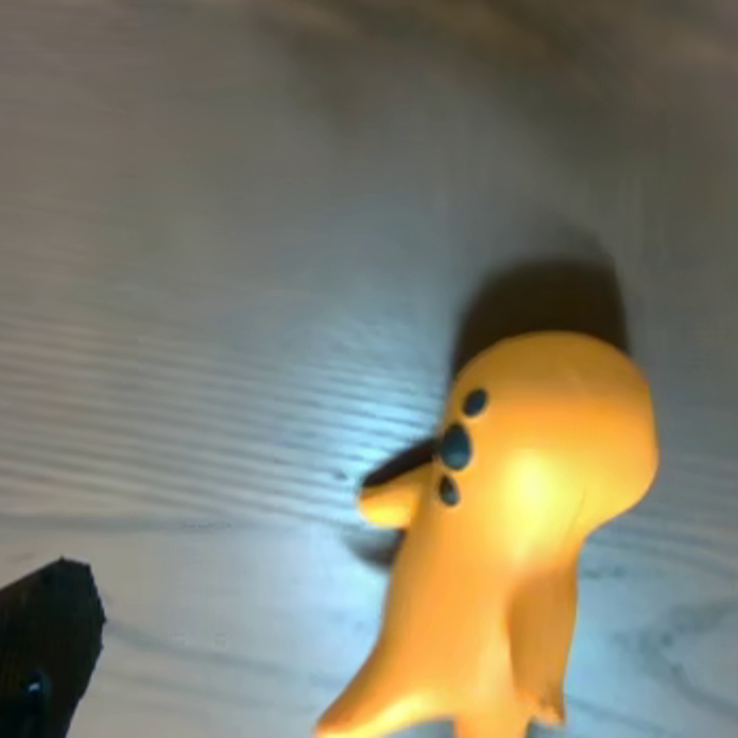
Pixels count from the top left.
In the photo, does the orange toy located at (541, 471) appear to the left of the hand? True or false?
False.
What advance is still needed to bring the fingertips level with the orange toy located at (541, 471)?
8.4 centimetres.
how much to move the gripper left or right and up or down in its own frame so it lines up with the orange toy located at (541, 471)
Right 3.4 centimetres, then down 3.8 centimetres.
